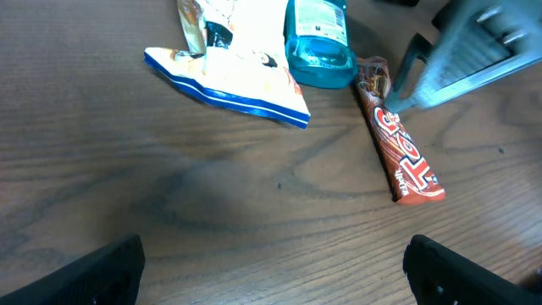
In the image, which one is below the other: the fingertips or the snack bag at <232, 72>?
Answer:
the fingertips
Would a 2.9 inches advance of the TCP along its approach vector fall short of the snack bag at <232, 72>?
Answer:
yes
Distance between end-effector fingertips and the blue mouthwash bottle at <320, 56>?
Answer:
0.220 metres
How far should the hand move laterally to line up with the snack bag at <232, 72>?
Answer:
left: 0.032 metres
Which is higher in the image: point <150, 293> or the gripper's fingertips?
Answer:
the gripper's fingertips
